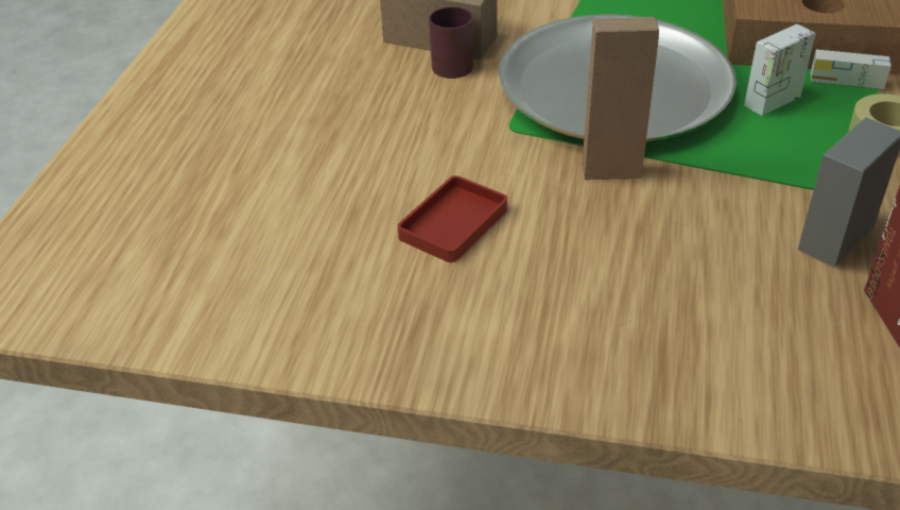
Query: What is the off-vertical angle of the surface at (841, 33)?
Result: approx. 0°
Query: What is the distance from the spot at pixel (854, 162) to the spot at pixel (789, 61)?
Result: approx. 6.8 inches
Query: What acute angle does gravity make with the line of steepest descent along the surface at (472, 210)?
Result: approx. 90°
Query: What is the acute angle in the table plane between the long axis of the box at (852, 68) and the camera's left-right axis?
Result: approx. 14°
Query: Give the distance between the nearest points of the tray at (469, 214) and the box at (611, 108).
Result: approx. 2.5 inches
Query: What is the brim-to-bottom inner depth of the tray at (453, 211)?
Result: approx. 0.3 inches
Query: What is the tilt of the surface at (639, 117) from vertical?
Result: approx. 0°
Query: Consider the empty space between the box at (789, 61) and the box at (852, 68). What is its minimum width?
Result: approx. 0.9 inches
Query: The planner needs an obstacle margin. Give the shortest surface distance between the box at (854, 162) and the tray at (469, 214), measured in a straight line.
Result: approx. 7.5 inches
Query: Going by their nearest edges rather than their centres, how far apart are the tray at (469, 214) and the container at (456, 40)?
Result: approx. 5.6 inches
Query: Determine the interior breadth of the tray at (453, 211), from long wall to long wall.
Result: approx. 1.7 inches
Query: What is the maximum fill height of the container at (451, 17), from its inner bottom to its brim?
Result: approx. 1.7 inches
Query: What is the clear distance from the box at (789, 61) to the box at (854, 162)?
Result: approx. 4.5 inches
